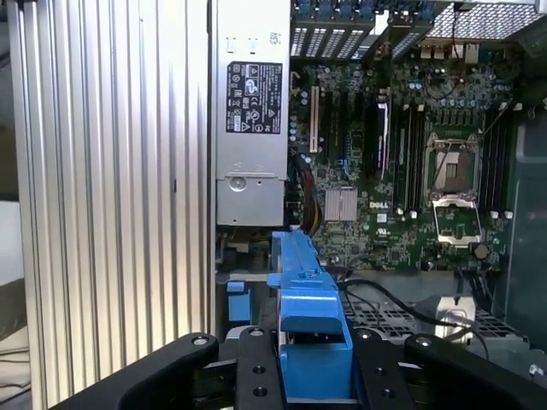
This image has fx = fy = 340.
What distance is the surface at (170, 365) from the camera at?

I'd say 9.6 centimeters.

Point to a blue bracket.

(309, 312)

